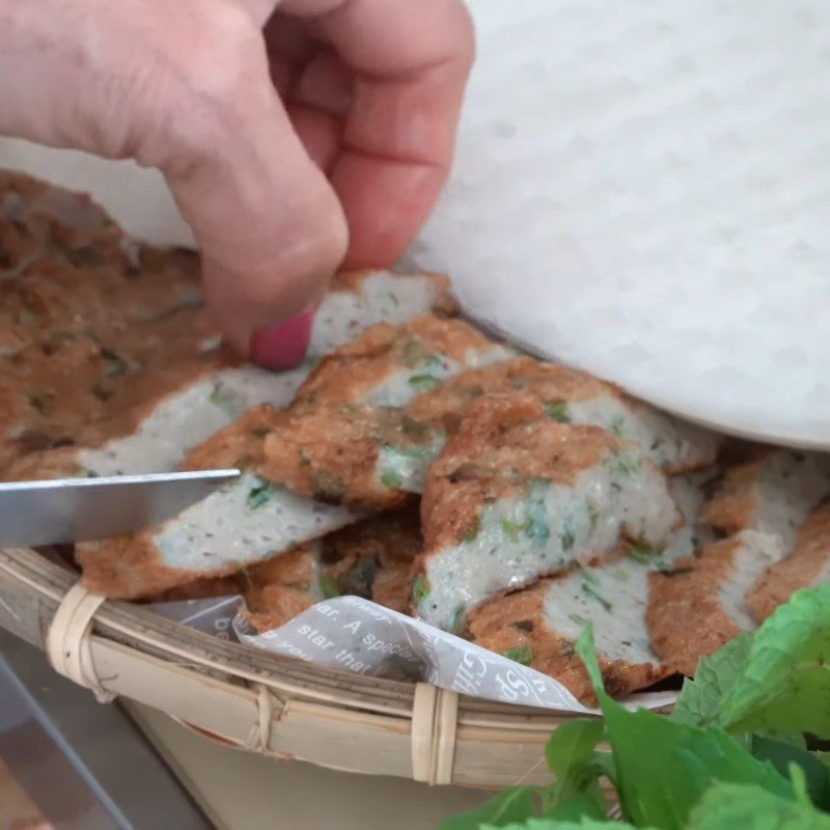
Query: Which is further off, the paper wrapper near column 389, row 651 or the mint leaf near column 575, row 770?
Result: The paper wrapper.
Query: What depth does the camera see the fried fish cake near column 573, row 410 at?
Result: 16.4 inches.
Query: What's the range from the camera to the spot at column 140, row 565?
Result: 15.0 inches.
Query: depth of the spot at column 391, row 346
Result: 16.9 inches.
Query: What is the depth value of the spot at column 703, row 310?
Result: 17.4 inches.
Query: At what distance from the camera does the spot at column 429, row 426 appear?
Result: 16.1 inches.
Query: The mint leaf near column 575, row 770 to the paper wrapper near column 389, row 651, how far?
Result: 3.6 inches.
